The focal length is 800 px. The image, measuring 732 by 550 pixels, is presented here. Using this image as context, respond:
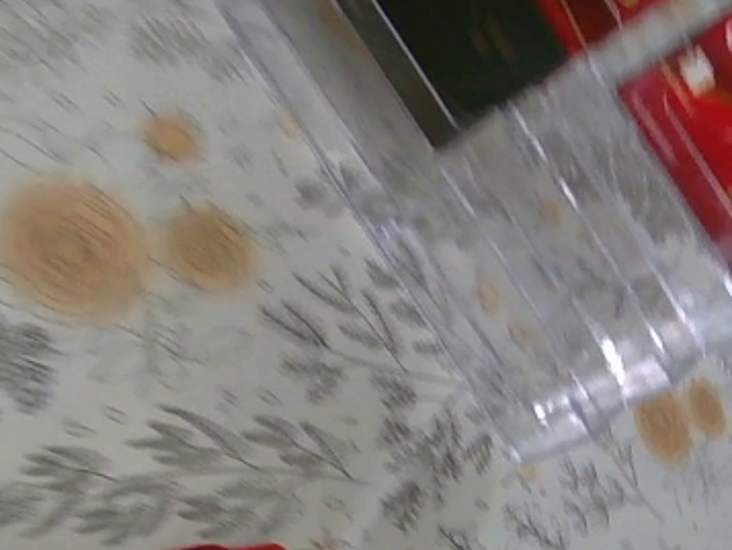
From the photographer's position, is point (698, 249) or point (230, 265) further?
point (698, 249)

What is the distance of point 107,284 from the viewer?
0.718ft

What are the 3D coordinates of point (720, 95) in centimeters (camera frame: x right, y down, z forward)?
(12.4, -6.2, 28.5)

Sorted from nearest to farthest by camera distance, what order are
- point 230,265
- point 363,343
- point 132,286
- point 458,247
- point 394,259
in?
point 132,286 → point 230,265 → point 363,343 → point 394,259 → point 458,247

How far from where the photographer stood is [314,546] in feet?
0.74

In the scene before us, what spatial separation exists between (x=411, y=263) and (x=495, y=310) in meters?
0.04

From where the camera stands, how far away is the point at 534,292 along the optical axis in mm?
317

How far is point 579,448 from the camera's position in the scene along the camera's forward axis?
31.2 centimetres

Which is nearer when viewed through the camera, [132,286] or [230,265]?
[132,286]

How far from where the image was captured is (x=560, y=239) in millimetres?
309

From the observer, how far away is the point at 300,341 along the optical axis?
0.25 metres

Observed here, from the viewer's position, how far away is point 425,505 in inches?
10.01

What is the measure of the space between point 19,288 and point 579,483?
8.36 inches

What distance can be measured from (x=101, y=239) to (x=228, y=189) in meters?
0.05

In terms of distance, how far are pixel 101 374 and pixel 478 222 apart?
0.525 feet

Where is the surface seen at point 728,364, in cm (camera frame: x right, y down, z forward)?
(18.5, 4.6, 40.6)

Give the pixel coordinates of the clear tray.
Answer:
[568, 249]

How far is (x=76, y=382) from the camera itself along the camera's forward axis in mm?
202
